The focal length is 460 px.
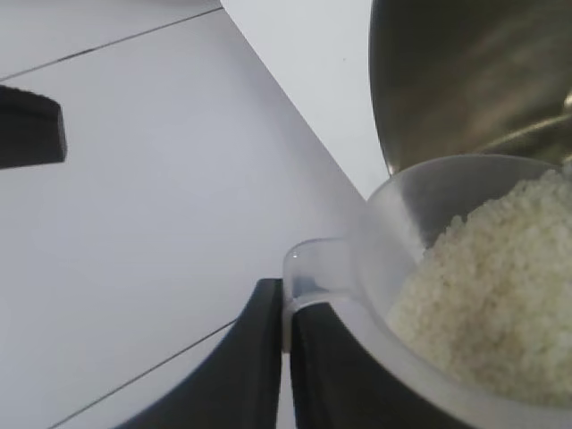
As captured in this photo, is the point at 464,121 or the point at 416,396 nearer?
the point at 416,396

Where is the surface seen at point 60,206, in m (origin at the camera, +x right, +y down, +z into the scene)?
(-0.278, 0.004, 0.559)

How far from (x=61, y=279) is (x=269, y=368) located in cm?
49.9

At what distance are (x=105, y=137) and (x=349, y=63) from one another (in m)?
0.384

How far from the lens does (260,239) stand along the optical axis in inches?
20.99

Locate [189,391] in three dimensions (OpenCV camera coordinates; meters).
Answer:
(-0.016, 0.029, 0.071)

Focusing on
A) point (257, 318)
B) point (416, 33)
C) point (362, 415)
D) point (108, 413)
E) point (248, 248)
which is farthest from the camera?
point (248, 248)

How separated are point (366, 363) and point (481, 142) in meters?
0.166

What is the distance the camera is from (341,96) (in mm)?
410

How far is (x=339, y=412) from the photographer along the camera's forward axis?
0.064 m

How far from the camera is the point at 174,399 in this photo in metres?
0.069

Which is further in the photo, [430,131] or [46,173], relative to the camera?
[46,173]

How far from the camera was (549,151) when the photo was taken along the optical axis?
8.28 inches

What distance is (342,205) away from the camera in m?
0.569

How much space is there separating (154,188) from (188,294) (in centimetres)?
15.7

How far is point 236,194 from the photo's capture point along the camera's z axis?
1.883ft

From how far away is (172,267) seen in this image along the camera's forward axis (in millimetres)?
514

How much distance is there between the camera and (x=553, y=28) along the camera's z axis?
0.191 meters

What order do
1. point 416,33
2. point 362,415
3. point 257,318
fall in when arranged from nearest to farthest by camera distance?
1. point 362,415
2. point 257,318
3. point 416,33

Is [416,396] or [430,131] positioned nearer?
[416,396]

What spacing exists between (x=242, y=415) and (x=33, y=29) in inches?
31.71

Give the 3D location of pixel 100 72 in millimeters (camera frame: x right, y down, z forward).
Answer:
(-278, -189, 676)

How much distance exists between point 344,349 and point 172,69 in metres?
0.674
